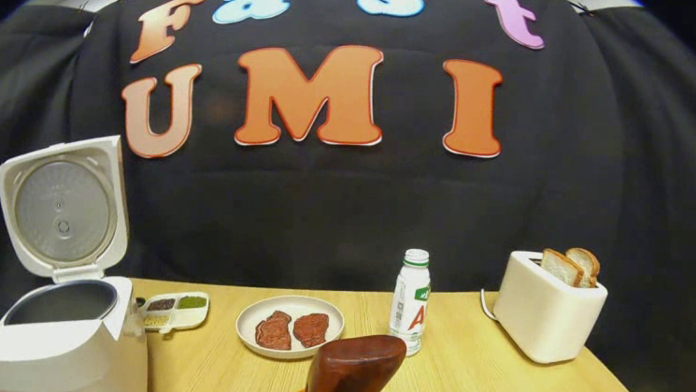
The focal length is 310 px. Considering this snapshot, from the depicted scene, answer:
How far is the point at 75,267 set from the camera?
35.6 cm

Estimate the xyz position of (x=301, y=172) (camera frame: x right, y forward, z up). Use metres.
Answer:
(-0.113, 0.726, 0.067)

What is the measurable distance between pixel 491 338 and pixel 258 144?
0.713 m

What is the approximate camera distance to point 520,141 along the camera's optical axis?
0.698m

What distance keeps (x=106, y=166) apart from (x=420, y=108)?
26.37 inches

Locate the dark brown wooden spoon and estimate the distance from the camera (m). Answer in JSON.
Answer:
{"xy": [347, 382], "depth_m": 0.073}

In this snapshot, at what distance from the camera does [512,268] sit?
495 mm

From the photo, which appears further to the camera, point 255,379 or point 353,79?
point 353,79

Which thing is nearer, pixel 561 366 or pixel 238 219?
pixel 561 366

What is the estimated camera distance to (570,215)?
0.705 metres

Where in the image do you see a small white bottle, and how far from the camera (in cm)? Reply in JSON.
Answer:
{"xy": [410, 299], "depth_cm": 39.6}

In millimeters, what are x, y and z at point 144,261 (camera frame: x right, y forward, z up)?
(-661, 782, -207)

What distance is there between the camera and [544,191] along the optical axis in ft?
2.311

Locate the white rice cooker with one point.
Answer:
(54, 363)

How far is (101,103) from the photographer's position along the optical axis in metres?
0.741

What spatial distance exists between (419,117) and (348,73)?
21.2cm

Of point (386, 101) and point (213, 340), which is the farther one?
point (386, 101)

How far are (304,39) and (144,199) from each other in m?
0.697

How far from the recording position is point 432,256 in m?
0.728

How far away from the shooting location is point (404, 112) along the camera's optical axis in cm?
70.1
